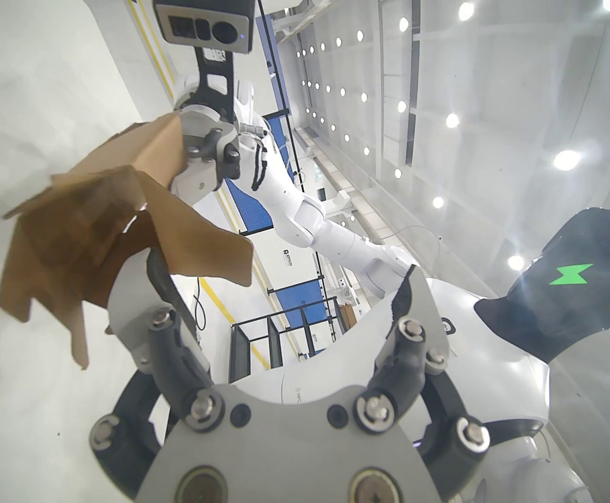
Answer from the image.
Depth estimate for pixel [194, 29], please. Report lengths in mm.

Pixel [194, 29] sits about 148 mm away.

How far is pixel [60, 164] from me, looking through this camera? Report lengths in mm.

The depth is 274 mm.

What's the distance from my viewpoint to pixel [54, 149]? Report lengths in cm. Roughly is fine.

I'd estimate 27 cm.

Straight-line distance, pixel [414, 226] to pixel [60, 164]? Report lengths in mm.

approx 5472 mm

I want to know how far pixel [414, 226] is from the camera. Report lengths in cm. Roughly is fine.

It's roughly 486 cm from the lens.

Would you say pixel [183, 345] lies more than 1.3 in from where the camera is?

Yep

